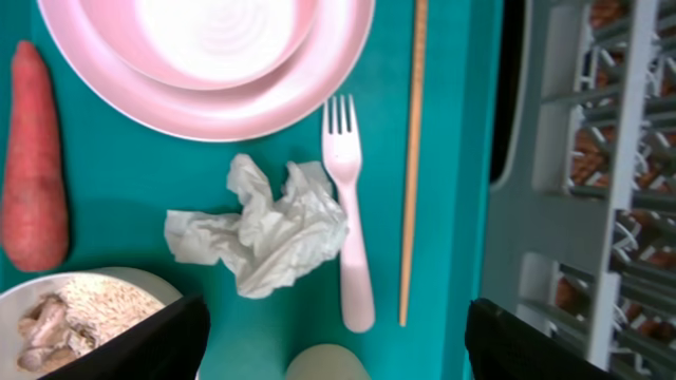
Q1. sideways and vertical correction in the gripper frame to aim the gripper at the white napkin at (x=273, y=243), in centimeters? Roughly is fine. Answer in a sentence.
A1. Shift 4 centimeters to the left and 4 centimeters down.

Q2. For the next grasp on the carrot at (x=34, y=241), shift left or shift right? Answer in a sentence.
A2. It's left for the carrot.

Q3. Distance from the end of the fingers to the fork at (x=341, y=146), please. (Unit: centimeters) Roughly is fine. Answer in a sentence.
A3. Distance is 14 centimeters.

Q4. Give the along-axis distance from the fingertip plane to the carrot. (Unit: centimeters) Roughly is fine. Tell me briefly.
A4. Looks like 8 centimeters.

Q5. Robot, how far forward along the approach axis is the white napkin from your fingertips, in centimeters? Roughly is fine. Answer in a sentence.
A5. That'd be 9 centimeters.

